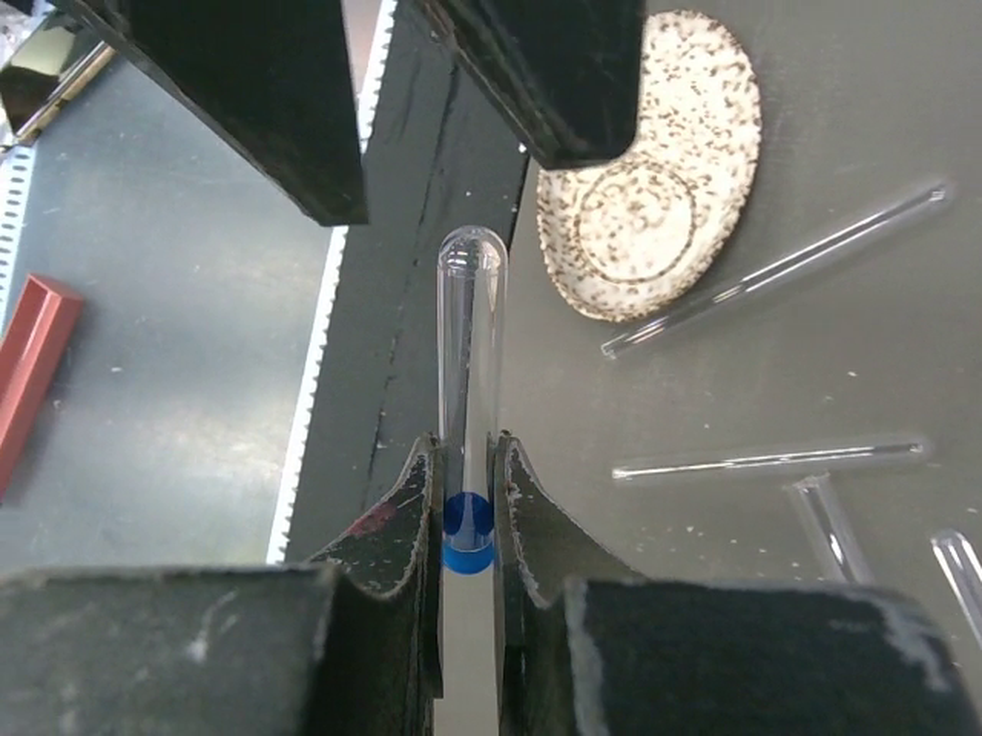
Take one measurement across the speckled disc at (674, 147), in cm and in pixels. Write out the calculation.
Actual size ≈ 15.7 cm
Edge pixels: (566, 300), (743, 51)
Apparent size = √((743 - 566)² + (300 - 51)²) = 305 px
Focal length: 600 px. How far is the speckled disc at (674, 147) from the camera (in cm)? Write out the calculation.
Distance from the camera = focal length × actual size / apparent size = 600 × 15.7 / 305 = 30.9 cm
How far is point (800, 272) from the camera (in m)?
0.303
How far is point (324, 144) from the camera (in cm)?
14.4
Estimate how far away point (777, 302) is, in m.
0.306
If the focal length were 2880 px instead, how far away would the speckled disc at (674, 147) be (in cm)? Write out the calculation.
Distance from the camera = focal length × actual size / apparent size = 2880 × 15.7 / 305 = 148.2 cm
